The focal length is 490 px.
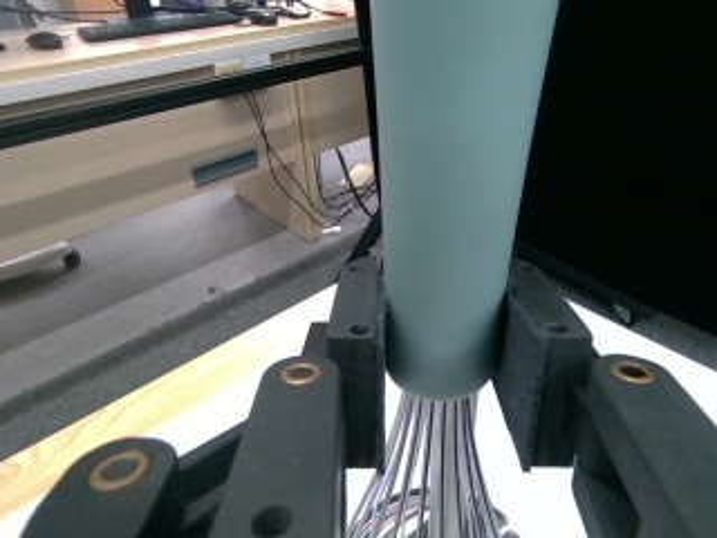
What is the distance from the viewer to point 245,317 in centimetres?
152.9

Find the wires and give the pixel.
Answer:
(426, 471)

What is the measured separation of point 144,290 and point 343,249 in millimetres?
692

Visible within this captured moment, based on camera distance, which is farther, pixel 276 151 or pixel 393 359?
pixel 276 151

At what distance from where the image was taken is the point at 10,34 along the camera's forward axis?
144.5 cm

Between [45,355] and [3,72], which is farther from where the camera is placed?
[45,355]

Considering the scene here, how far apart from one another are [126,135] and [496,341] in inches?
56.02

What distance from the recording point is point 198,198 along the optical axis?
2.214 metres

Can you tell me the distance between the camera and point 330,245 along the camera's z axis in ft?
6.030

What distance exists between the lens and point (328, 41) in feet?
4.784

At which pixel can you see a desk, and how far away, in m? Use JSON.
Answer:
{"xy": [79, 77], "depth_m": 1.126}

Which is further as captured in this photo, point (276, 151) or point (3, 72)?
point (276, 151)

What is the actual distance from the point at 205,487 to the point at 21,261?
1933 millimetres

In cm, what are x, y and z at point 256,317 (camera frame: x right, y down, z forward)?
(-31.3, 14.9, 152.6)

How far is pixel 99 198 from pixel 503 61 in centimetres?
146.6

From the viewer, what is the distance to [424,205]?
7.8cm

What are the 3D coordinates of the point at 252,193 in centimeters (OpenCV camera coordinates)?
(-44.2, -31.5, 206.8)

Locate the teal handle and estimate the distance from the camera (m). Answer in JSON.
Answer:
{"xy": [455, 191], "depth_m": 0.075}

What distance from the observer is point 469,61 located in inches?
2.55

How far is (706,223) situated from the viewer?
1.933 feet
